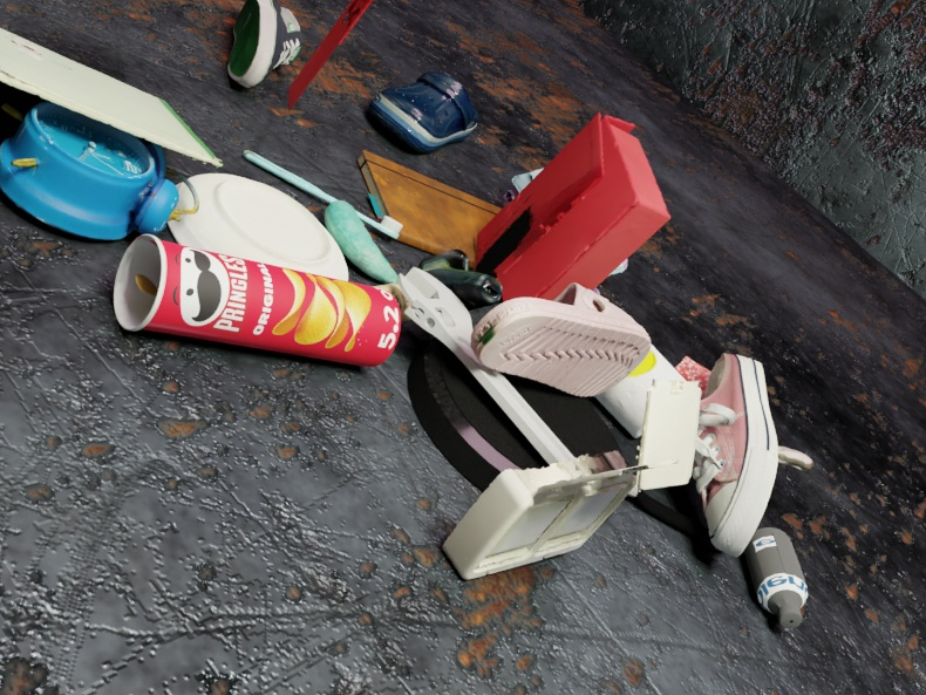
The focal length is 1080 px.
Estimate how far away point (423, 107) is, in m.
1.401
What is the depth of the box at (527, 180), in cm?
134.4
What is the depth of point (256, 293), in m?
0.800
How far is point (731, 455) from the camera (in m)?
0.997
